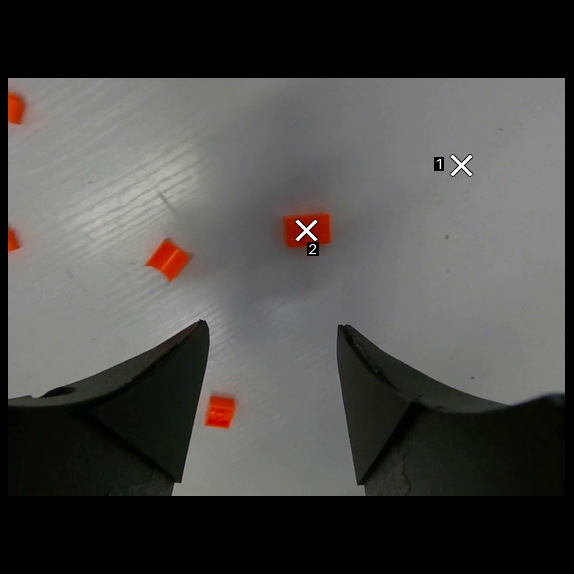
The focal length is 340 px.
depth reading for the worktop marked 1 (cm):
19.2
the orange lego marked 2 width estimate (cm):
1.7
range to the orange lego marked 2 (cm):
18.3
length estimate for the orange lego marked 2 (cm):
2.6
